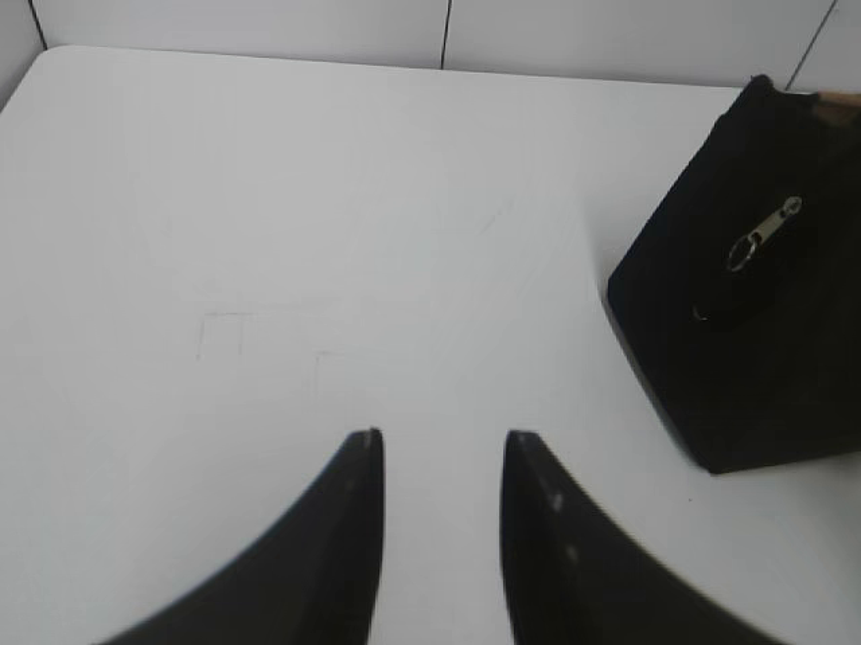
distance from fingertips to the silver zipper at x=762, y=234?
Approximately 0.251 m.
